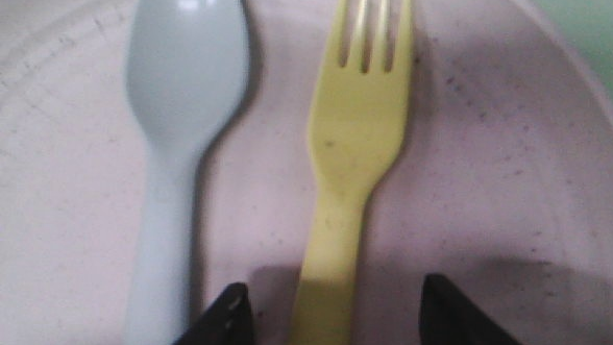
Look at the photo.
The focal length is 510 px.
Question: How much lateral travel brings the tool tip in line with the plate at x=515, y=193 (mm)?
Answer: Roughly 46 millimetres right for the plate at x=515, y=193.

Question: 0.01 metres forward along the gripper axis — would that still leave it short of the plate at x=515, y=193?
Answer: Yes.

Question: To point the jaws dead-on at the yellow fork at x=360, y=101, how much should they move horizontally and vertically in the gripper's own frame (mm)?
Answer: You'd move 4 millimetres right and 43 millimetres up.

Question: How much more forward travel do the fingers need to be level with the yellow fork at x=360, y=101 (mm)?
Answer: 35 millimetres from the fingertips.

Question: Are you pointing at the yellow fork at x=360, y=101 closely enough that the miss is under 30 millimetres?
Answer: No.

